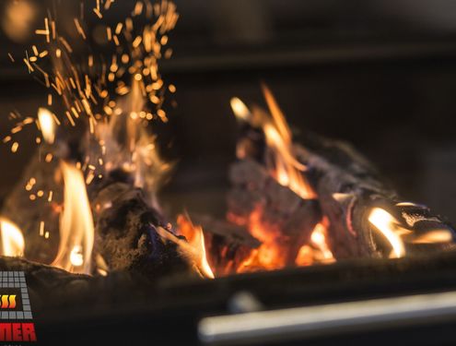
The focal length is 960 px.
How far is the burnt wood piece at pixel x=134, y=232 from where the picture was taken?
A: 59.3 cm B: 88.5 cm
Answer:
B
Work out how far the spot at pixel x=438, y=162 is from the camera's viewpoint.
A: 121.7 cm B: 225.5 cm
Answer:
A
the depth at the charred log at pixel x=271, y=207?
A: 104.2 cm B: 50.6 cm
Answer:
A
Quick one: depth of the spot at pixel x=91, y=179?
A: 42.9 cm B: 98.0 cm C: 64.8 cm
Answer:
B
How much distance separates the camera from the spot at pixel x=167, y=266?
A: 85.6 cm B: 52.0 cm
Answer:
A
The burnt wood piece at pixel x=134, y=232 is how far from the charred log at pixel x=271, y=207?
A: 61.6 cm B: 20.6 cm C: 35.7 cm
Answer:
B
